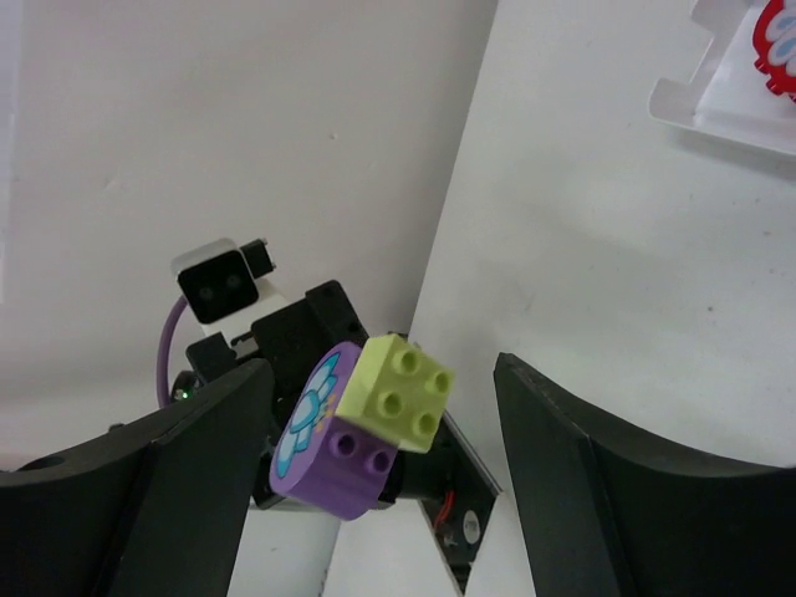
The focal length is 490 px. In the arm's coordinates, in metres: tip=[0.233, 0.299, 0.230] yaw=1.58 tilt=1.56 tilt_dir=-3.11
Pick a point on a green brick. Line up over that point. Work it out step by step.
Green brick: at (398, 392)
Where the gripper would land: right of the picture
Offset right in the picture ≈ -0.024 m
Offset up in the picture ≈ 0.005 m
Picture right, in the arm's axes = (cos(yaw), sin(yaw)) = (cos(1.58), sin(1.58)) = (-0.009, 1.000)
Picture up, in the arm's axes = (-sin(yaw), cos(yaw)) = (-1.000, -0.009)
Move = offset right × picture right + offset up × picture up = -0.024 × (-0.009, 1.000) + 0.005 × (-1.000, -0.009) = (-0.005, -0.024) m
New position = tip + move = (0.233, 0.299) + (-0.005, -0.024) = (0.228, 0.275) m
Length of the move = √((-0.005)² + (-0.024)²) = 0.025 m
Lined up before moving (within 0.02 m)? 0.025 ≥ 0.02, so no
